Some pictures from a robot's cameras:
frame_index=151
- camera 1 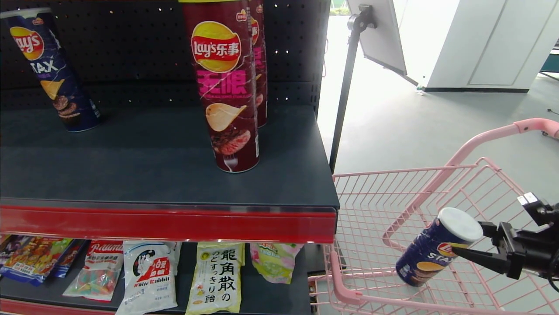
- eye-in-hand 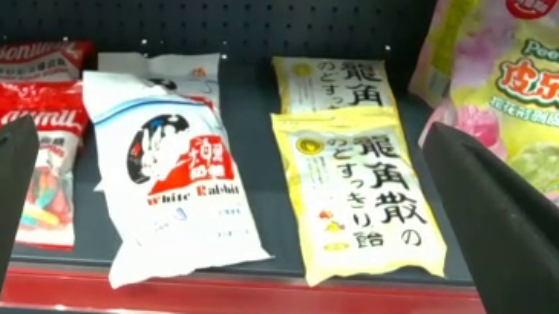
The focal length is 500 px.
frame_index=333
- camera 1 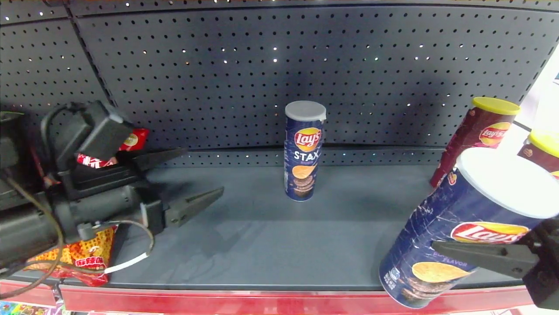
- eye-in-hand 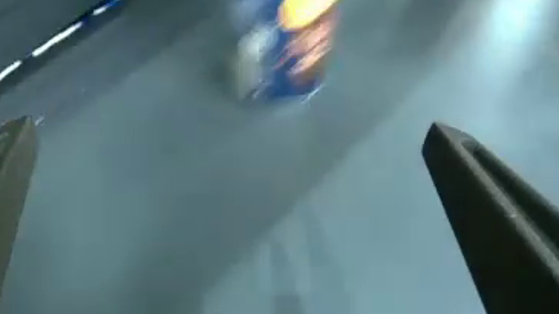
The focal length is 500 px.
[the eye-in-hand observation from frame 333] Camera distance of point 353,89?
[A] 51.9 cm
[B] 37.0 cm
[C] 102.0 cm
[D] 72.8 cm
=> B
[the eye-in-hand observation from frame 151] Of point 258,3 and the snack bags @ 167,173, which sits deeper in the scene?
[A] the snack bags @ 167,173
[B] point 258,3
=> B
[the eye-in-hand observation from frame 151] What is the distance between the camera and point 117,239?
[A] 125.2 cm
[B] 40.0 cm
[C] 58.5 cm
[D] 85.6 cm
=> B
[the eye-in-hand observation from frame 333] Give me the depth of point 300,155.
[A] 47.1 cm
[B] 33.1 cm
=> B
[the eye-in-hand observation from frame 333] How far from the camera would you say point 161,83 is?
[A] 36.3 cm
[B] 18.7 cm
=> A
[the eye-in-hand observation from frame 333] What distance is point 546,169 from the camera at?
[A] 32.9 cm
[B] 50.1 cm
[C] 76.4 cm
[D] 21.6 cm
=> A
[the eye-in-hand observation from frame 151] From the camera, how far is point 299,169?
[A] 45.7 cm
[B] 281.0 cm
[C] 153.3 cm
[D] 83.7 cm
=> A
